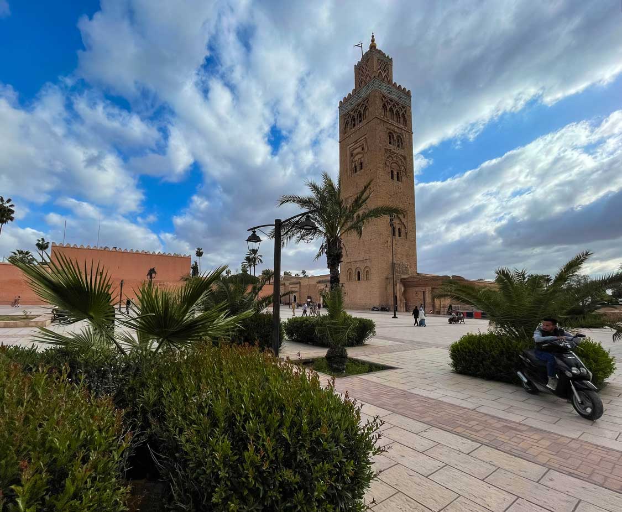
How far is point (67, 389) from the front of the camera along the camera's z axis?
207cm

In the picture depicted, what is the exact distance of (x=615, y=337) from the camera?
536cm

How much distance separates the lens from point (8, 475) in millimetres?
1239

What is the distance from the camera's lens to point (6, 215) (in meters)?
33.4

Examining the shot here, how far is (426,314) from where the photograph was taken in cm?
3120

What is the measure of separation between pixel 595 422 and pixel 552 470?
1847 mm

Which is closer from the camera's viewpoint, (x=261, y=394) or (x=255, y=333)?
(x=261, y=394)

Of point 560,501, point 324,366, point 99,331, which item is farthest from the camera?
point 324,366

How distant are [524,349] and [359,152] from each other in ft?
121

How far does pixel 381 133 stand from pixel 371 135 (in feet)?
3.77

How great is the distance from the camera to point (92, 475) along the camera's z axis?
1369 millimetres

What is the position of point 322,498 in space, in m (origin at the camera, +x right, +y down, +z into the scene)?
(0.06, 1.28, 1.70)

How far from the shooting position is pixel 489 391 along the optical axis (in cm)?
541

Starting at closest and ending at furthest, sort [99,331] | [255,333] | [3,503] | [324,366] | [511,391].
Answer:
1. [3,503]
2. [99,331]
3. [511,391]
4. [324,366]
5. [255,333]

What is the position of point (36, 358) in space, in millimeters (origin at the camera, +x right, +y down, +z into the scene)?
(-2546, 952, 2994)

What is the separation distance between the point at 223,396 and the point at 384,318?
2483 centimetres

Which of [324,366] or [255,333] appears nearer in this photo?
[324,366]

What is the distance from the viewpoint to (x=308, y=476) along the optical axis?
1713 millimetres

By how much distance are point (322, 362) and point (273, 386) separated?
227 inches

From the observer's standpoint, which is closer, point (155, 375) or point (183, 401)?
point (183, 401)

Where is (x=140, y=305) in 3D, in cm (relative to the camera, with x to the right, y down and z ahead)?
(-153, 44, 289)

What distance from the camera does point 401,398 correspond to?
196 inches

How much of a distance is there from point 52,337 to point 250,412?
90.0 inches
